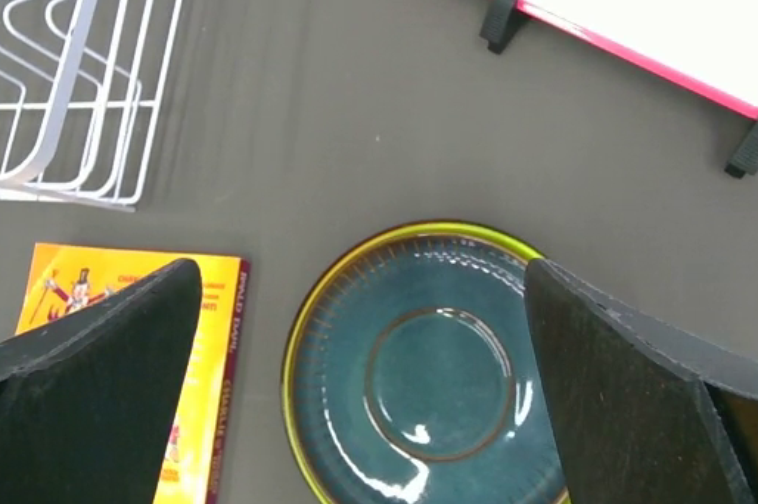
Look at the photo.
[request] Which direction, left or right, aligns the end effector with the dark teal plate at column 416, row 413? Answer in JSON.
[reply] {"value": "right"}
[request] Report the distance the dark teal plate lies ahead of the fingertips along the gripper's heading. Measure in inches. Answer in JSON.
[reply] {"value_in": 0.5}
